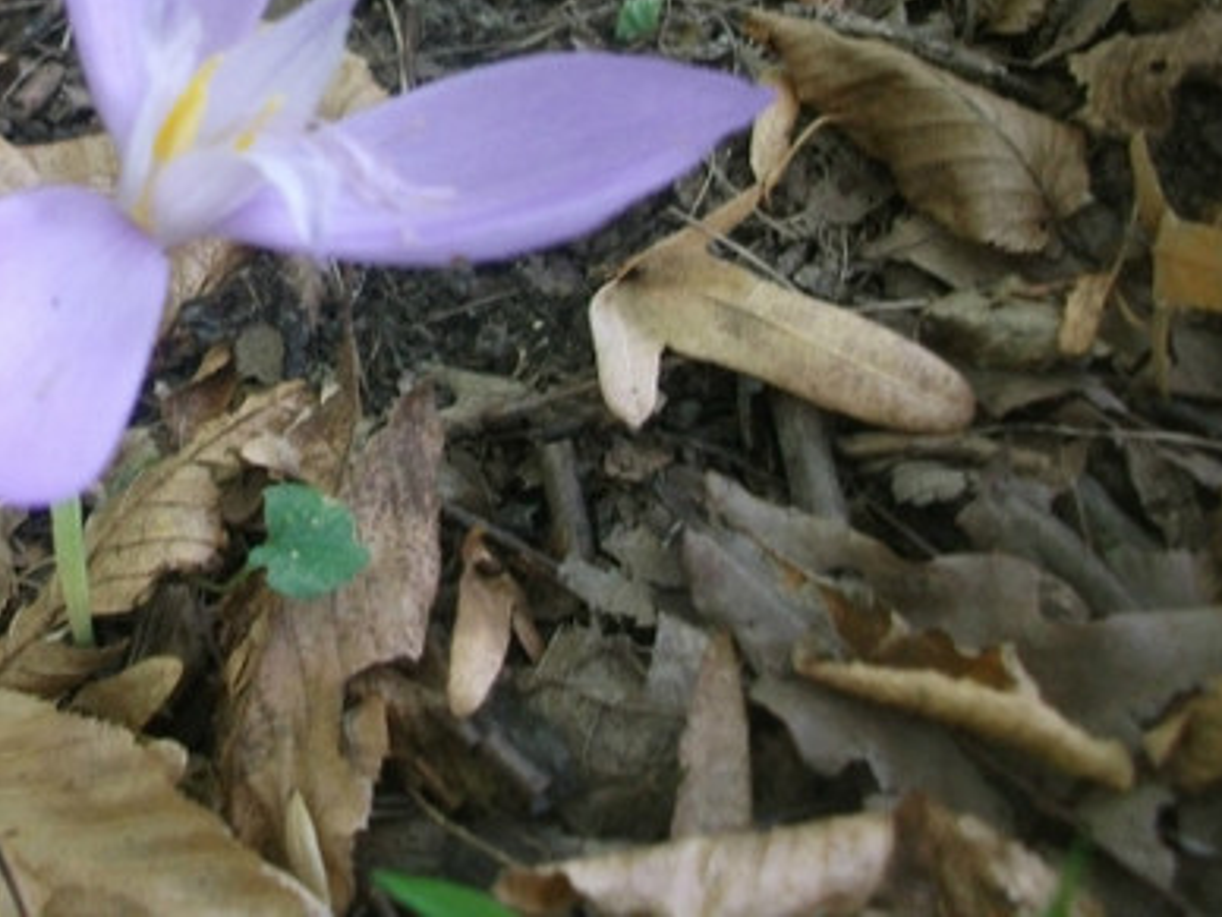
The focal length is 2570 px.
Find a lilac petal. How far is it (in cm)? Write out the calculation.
Pixel: (496, 162)
Edges: (225, 231), (766, 92)
Span in the image = sqrt((766 - 225)^2 + (231 - 92)^2) = 559 px
Physical span ≈ 5.1 cm
Distance = focal length * physical span / span in the image = 2570 * 5.1 / 559 = 23.4 cm
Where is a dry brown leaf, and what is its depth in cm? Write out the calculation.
Pixel: (319, 663)
Edges: (269, 852), (426, 392)
Span in the image = sqrt((426 - 269)^2 + (852 - 392)^2) = 486 px
Physical span ≈ 5.1 cm
Distance = focal length * physical span / span in the image = 2570 * 5.1 / 486 = 27.0 cm
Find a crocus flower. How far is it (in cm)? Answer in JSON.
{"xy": [222, 108], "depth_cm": 24.3}
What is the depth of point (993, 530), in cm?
26.7
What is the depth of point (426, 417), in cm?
28.7
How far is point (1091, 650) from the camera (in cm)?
25.1
